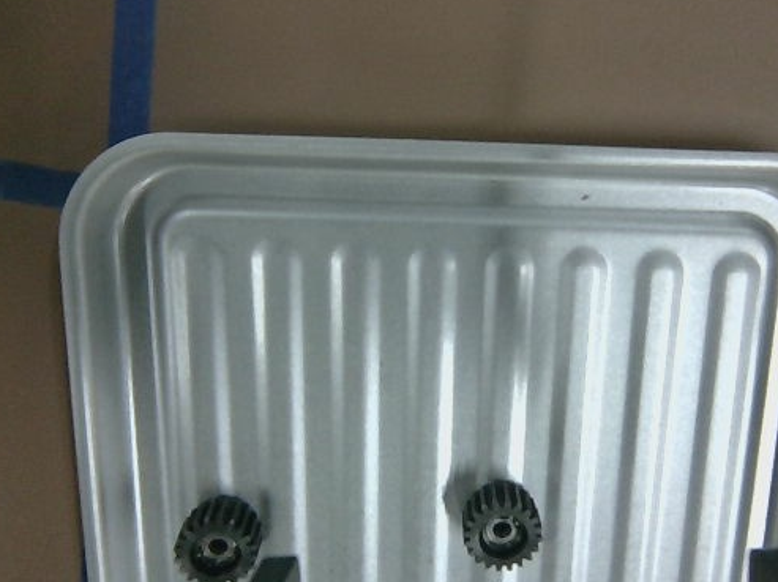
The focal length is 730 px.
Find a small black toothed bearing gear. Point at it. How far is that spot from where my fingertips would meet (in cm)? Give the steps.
Where the fingertips would meet: pixel (519, 568), depth ~ 16.0 cm
Small black toothed bearing gear: pixel (502, 529), depth ~ 19.9 cm
Forward = object depth - fingertip depth = 19.9 - 16.0 = 3.9 cm
Right of the fingertips ~ -0.2 cm
Down from the fingertips ~ 0.3 cm
Straight-line distance = sqrt(forward**2 + right**2 + down**2) = sqrt(3.9**2 + (-0.2)**2 + 0.3**2) = 3.9 cm
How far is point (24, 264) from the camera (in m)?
0.190
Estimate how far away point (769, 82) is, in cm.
18.5
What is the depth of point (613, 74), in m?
0.183
